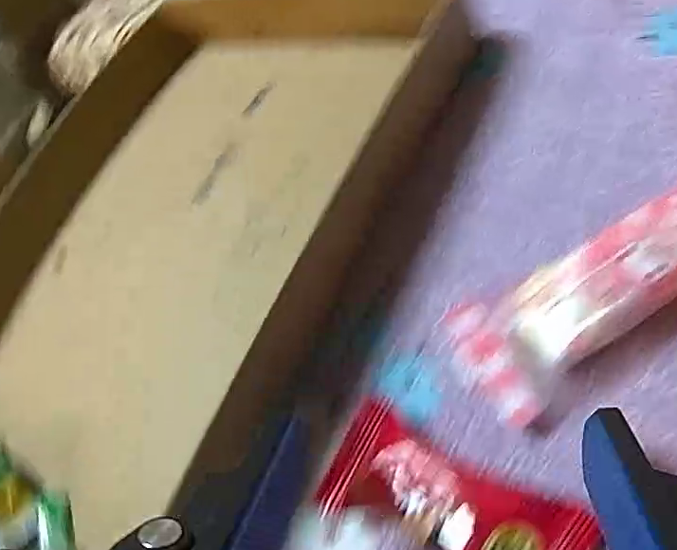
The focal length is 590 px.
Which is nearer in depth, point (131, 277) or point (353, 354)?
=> point (353, 354)
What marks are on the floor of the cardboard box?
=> Dark scuffs or streaks
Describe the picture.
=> A blurry close-up shows gripper fingers over a red packet, with a pink and white wrapped item on purple fabric to the right and an open cardboard box holding a green packet to the left.
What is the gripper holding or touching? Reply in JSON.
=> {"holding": null, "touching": null}
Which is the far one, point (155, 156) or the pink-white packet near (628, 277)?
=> point (155, 156)
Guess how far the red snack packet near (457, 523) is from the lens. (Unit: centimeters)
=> 12.2 cm
